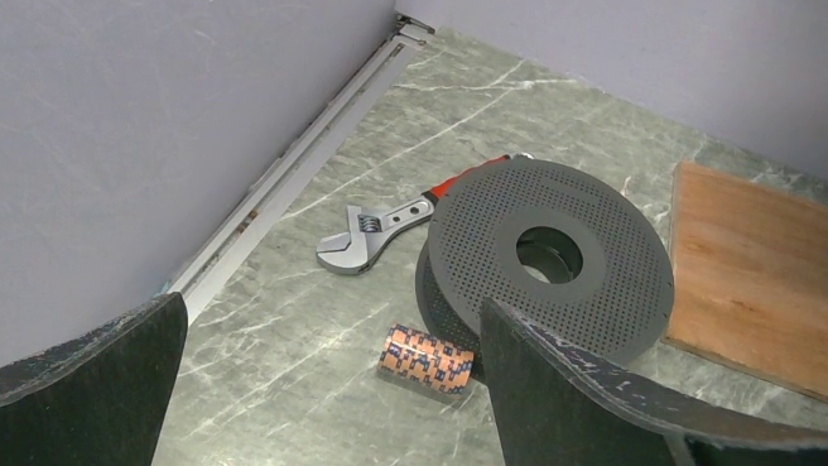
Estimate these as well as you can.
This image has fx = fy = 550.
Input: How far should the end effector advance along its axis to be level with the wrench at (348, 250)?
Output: 224 millimeters
